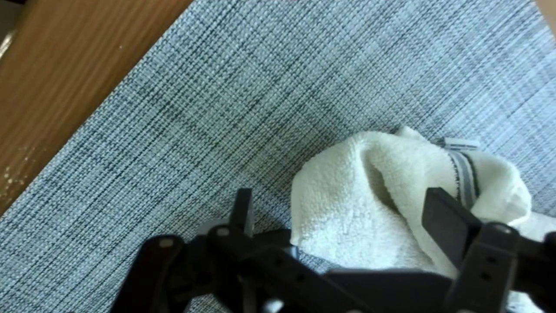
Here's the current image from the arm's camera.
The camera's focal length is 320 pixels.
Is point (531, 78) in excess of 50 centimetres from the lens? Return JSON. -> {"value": false}
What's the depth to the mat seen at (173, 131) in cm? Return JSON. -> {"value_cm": 20.5}
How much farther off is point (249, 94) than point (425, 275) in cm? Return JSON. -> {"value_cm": 11.2}
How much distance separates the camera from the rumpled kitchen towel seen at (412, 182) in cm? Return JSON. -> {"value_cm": 19.4}
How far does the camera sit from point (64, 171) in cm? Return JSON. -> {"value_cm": 20.1}
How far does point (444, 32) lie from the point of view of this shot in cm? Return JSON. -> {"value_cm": 21.2}
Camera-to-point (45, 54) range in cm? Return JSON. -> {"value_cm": 18.0}
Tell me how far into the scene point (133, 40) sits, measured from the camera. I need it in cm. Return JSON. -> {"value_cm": 18.5}
